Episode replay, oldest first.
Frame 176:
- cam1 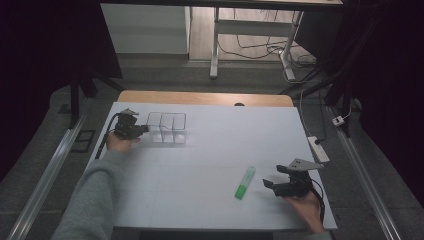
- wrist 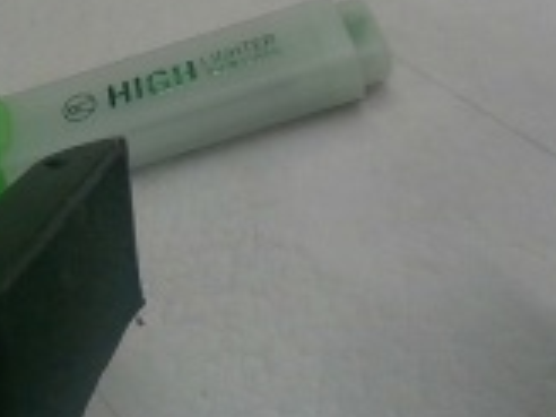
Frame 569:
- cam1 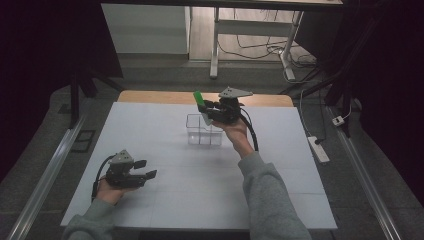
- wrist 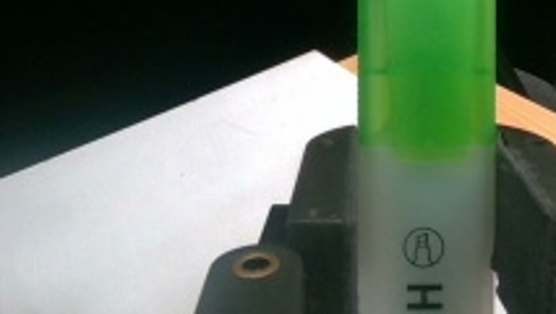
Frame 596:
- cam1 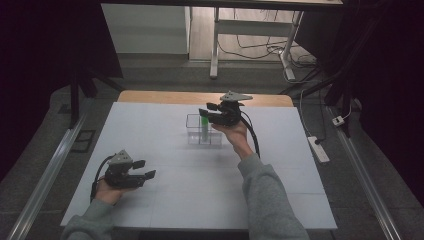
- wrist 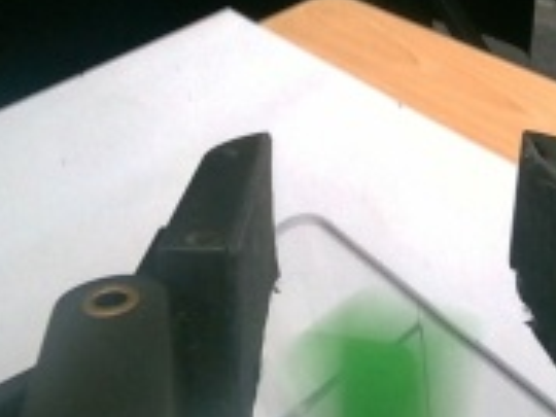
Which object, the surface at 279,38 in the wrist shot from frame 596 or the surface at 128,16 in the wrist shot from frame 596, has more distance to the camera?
The surface at 128,16 in the wrist shot from frame 596
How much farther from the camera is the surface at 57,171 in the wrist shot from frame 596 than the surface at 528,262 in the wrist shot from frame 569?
32.1 cm
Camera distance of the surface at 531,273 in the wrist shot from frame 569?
Approximately 7.6 cm
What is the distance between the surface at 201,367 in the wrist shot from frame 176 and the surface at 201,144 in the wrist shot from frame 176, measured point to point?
Approximately 4.7 cm
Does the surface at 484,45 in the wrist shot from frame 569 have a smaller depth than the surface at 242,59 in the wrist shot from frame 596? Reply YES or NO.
YES
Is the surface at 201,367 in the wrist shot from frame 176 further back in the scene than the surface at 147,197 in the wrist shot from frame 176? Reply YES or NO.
NO
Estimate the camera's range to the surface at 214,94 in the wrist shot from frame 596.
Approximately 42.9 cm
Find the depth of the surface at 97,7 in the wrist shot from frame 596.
Approximately 84.3 cm
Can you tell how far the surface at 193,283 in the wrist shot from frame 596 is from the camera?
Approximately 7.6 cm
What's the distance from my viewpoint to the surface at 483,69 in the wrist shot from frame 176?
Approximately 16.0 cm
